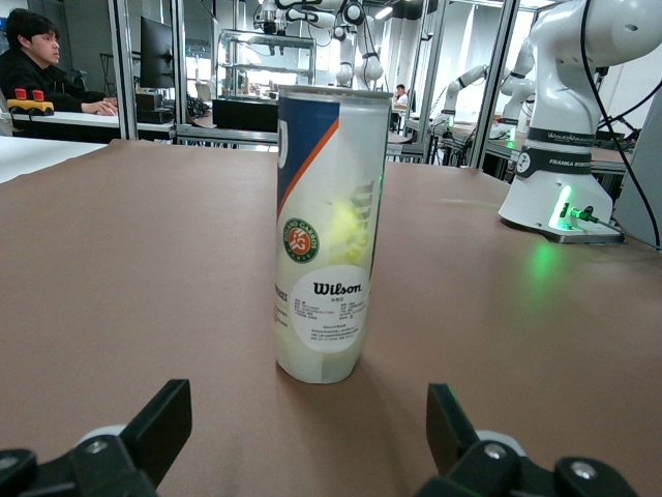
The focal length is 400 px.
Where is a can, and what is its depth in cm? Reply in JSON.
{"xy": [326, 237], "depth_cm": 26.0}
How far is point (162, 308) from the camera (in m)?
0.389
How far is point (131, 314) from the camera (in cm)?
37.2
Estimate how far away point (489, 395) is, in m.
0.316
